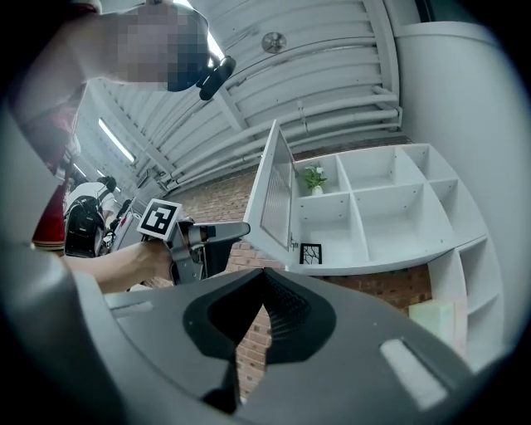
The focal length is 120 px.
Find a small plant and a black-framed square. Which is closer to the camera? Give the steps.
Small plant: at (314, 174), depth ≈ 75.3 cm
Black-framed square: at (310, 251), depth ≈ 63.7 cm
Compare the depths: 63.7 < 75.3
Closer to the camera: black-framed square
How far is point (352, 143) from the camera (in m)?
1.099
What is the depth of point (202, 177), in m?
2.033
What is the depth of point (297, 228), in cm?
63.9
